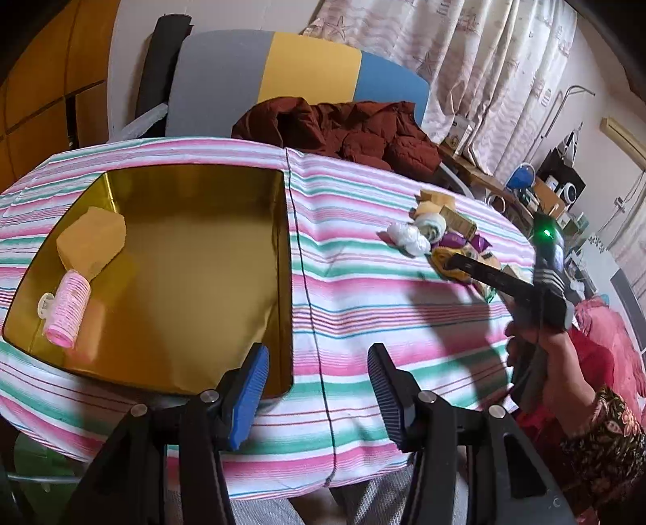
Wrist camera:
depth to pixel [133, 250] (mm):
224
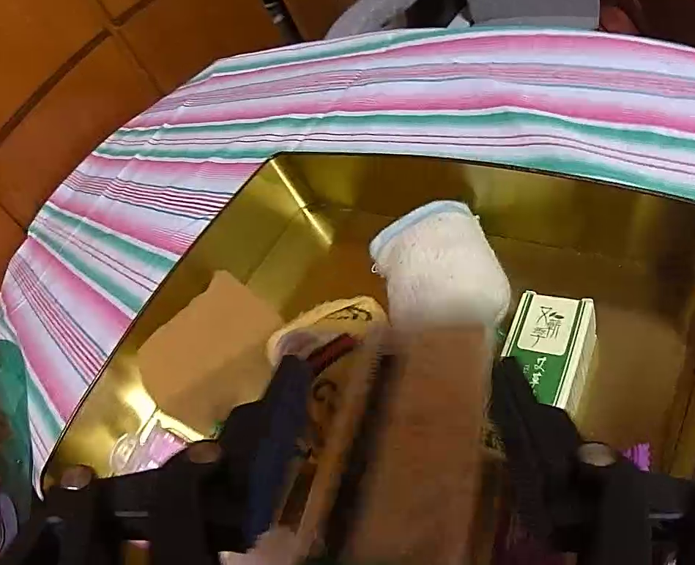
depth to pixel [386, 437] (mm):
136
